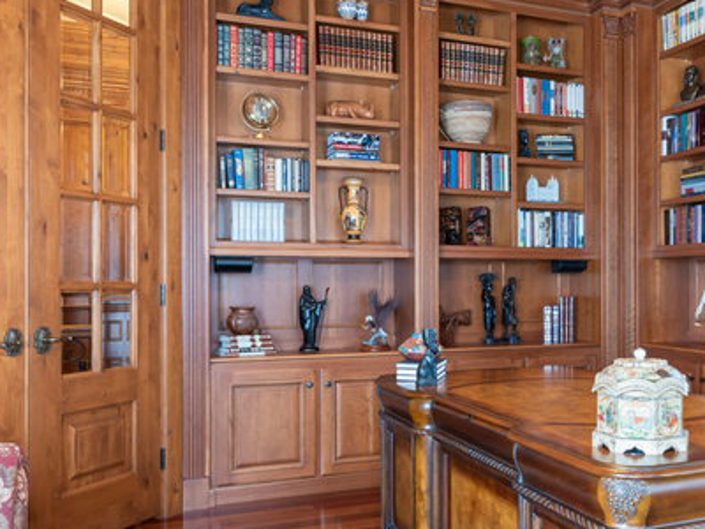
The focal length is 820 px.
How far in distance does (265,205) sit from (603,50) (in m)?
2.40

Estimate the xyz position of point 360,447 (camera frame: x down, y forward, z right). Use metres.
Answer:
(1.02, 4.63, 0.07)

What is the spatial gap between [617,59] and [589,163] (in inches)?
27.9

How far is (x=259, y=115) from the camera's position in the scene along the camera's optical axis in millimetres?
4759

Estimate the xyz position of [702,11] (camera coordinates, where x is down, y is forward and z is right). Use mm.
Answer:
(-1480, 4499, 2044)

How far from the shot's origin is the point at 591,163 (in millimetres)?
5187

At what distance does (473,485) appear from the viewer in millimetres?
2526

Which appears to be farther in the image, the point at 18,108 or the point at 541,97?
the point at 541,97

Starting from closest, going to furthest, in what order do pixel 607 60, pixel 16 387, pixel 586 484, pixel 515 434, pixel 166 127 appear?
pixel 586 484 → pixel 515 434 → pixel 16 387 → pixel 166 127 → pixel 607 60

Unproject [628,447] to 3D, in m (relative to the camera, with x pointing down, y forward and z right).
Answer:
(0.38, 1.64, 0.58)

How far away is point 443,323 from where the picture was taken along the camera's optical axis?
504 cm

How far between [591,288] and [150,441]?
284 centimetres

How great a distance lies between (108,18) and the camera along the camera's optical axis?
4.06 metres

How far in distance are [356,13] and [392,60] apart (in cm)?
34

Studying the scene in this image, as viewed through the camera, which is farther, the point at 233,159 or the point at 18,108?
the point at 233,159

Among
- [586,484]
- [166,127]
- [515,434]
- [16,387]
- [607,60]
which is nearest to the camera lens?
[586,484]

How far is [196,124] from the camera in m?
4.50

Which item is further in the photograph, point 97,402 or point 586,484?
point 97,402

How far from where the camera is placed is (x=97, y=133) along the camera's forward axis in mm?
3974

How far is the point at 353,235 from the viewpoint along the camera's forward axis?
4.89m

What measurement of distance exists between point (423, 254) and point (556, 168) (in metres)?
1.24

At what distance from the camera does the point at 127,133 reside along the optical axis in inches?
164

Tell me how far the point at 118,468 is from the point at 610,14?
3.92 m
